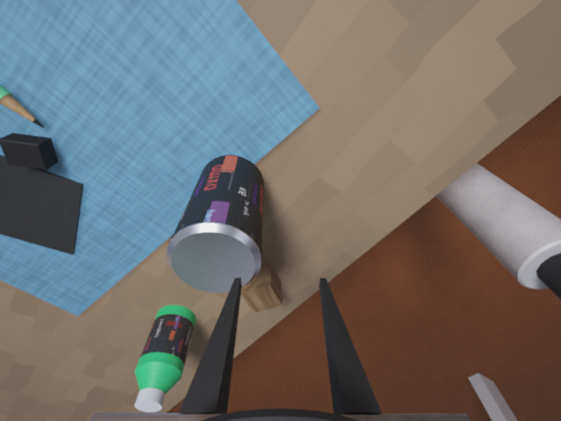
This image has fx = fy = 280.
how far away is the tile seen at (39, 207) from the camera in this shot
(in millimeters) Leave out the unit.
304
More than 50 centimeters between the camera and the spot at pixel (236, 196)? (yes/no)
No.
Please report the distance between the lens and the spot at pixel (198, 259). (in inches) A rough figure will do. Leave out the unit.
8
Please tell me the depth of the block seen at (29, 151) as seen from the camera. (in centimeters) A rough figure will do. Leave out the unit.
25
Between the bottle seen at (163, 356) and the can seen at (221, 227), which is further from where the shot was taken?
bottle
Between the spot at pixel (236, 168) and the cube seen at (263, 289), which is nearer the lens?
spot at pixel (236, 168)
